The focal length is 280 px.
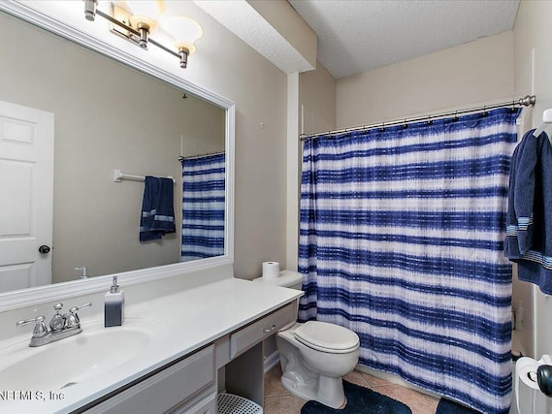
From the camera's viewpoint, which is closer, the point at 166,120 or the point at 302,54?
the point at 166,120

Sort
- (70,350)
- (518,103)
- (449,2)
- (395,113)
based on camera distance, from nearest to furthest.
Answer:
(70,350), (518,103), (449,2), (395,113)

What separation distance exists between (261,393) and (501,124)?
2.04 m

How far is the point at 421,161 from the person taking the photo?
1884 millimetres

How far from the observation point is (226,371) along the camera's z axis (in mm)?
1700

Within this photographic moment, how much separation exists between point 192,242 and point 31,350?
2.72 feet

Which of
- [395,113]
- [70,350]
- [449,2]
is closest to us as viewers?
[70,350]

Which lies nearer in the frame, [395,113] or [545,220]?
[545,220]

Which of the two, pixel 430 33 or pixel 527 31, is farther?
pixel 430 33

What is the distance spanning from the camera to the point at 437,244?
1824mm

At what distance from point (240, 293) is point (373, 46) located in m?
2.34

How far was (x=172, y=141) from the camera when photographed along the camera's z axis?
1477mm

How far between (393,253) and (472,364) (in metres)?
0.76

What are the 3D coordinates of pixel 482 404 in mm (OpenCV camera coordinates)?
(1191, 1145, 1649)

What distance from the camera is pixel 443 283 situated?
1801mm

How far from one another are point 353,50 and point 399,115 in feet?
2.44

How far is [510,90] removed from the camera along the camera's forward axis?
7.39 feet

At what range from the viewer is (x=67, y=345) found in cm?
90

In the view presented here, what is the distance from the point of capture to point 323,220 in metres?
2.25

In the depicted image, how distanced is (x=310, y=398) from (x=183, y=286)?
1.11 meters

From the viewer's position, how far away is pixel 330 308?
2.22 meters

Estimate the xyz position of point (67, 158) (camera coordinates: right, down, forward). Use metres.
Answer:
(-0.82, -0.19, 1.08)

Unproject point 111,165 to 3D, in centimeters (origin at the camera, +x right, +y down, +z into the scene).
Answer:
(-73, -19, 122)
